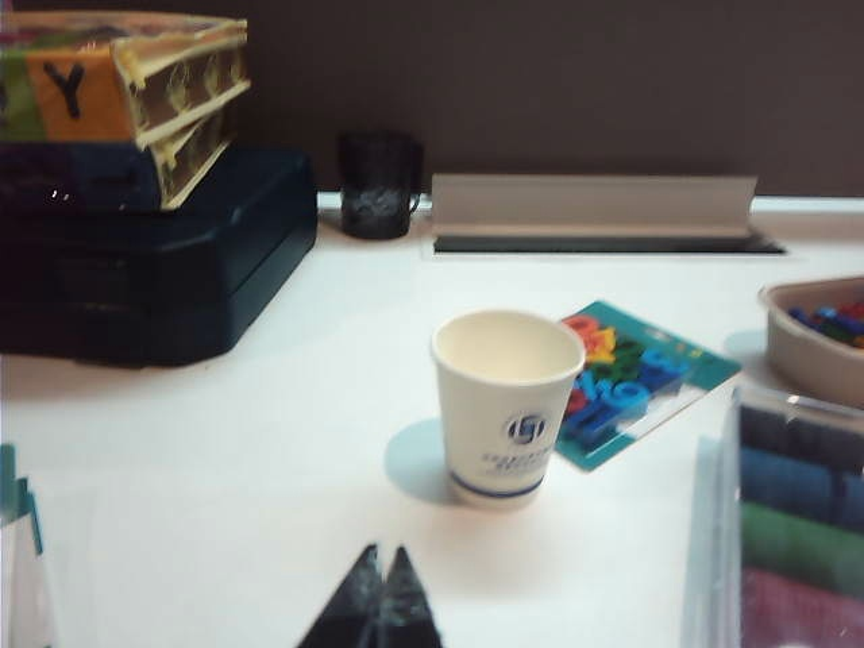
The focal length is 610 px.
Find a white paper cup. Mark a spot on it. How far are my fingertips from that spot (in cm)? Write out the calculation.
Where the fingertips would meet: at (383, 571), depth ≈ 9.5 cm
White paper cup: at (506, 407), depth ≈ 27.6 cm
Ahead = object depth − fingertip depth = 27.6 − 9.5 = 18.1 cm
Right of the fingertips ≈ 3.8 cm
Down from the fingertips ≈ -0.1 cm
Straight-line distance = √(ahead² + right² + down²) = √(18.1² + 3.8² + (-0.1)²) = 18.5 cm
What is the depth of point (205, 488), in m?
0.326
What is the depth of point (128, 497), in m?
0.319
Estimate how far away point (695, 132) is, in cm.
69.9
